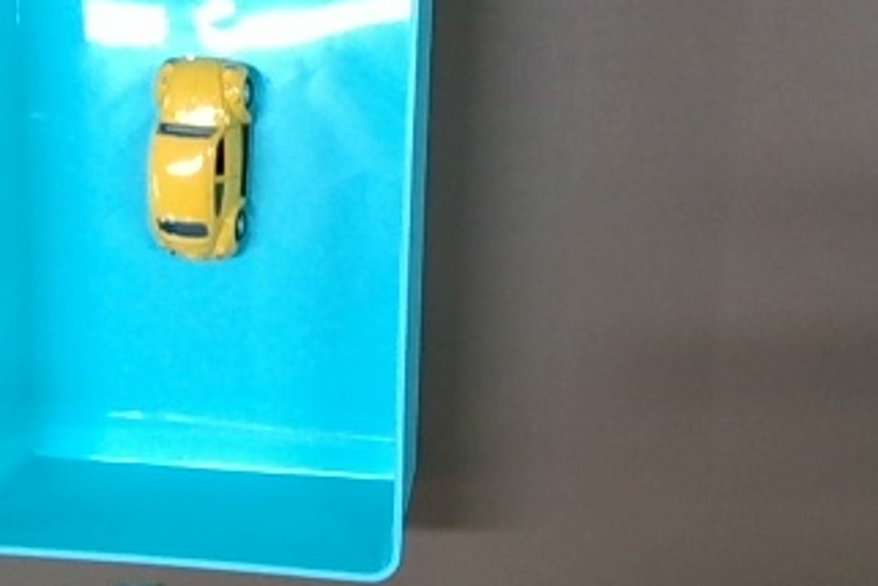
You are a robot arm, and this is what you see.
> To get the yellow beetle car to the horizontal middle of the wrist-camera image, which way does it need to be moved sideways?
right
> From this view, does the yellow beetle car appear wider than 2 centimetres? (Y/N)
Y
